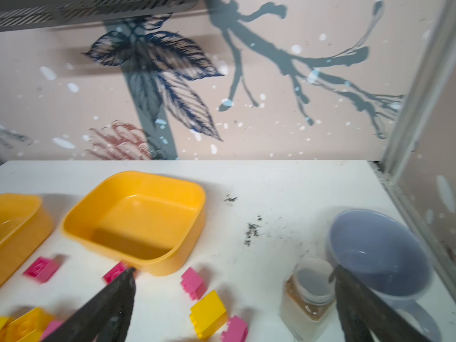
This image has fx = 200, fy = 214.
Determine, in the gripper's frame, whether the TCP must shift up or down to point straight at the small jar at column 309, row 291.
Down

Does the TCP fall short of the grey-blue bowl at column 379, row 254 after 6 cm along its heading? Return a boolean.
True

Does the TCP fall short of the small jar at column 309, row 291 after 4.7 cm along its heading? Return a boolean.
True

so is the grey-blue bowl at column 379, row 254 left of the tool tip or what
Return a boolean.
False

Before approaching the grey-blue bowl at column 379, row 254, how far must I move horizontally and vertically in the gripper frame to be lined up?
Right by 21.9 cm and down by 16.1 cm

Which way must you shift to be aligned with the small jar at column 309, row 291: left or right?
Right!

